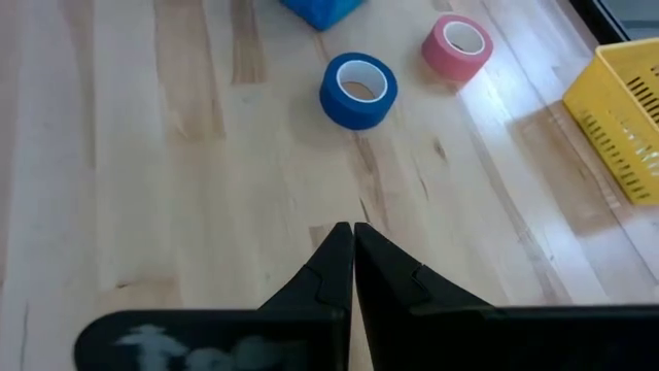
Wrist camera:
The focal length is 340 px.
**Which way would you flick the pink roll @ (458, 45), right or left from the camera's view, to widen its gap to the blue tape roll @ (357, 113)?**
right

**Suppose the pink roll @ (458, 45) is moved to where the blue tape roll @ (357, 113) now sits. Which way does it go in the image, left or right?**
left

